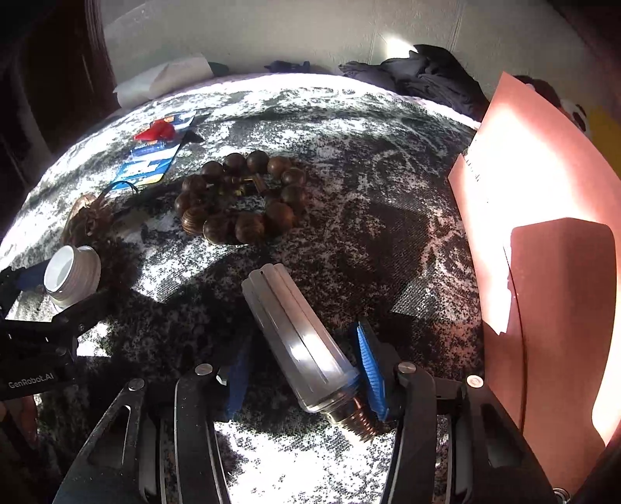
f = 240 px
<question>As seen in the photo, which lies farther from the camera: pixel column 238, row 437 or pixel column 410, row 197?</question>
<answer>pixel column 410, row 197</answer>
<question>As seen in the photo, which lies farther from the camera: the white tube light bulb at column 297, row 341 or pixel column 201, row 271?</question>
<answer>pixel column 201, row 271</answer>
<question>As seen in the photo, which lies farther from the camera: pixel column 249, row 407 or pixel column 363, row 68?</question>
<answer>pixel column 363, row 68</answer>
